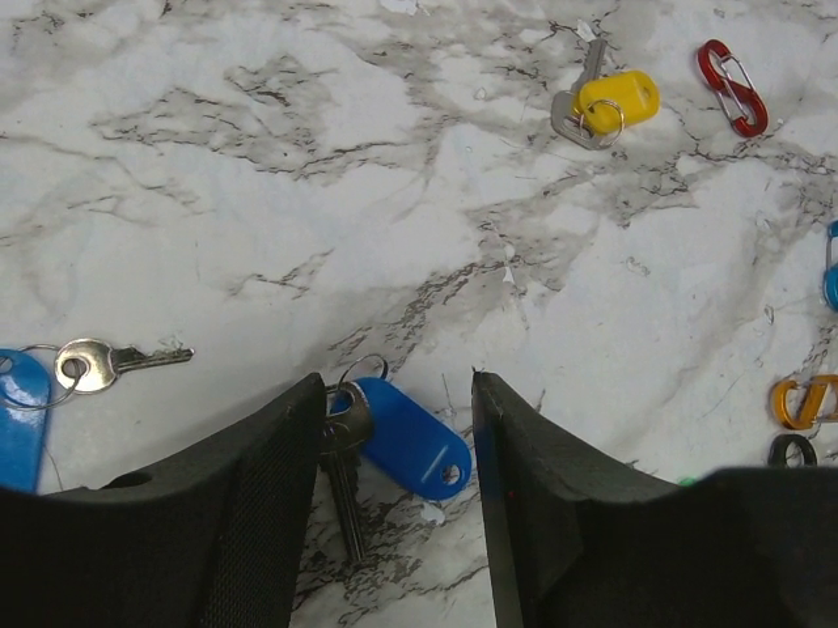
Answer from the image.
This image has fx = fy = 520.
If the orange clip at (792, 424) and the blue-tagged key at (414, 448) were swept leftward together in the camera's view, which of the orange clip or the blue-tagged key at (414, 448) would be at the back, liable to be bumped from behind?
the orange clip
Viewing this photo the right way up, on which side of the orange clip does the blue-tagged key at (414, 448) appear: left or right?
left
